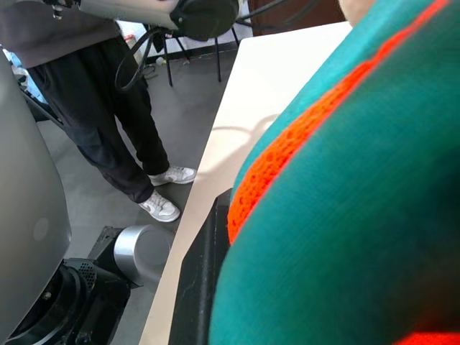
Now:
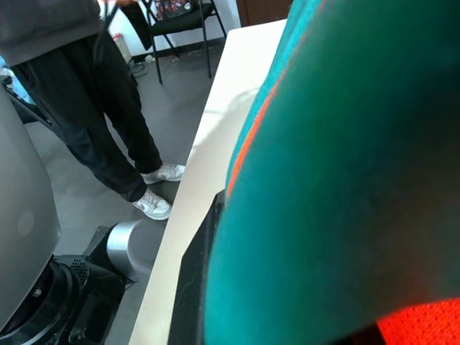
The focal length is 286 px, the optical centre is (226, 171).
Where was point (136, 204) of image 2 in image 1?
[142, 205]
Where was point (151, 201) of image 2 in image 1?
[157, 203]
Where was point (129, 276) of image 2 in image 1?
[134, 280]
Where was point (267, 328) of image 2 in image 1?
out of view
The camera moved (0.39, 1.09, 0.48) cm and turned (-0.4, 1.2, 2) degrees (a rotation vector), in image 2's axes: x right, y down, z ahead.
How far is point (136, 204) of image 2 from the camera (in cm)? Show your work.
In image 1: (142, 205)
Lens distortion: small
Corrected for the turn = (142, 205) rotated by (0.4, -1.2, -2) degrees = (137, 206)
Parallax in y = 206 - 204 = 2 px, too small to triangulate
Depth by eye ≈ 113.2 cm
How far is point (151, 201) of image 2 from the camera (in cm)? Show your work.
In image 1: (157, 203)
Lens distortion: small
Corrected for the turn = (157, 203) rotated by (0.4, -1.2, -2) degrees = (152, 204)
Parallax in y = 204 - 201 = 3 px, too small to triangulate
Depth by eye ≈ 114.1 cm
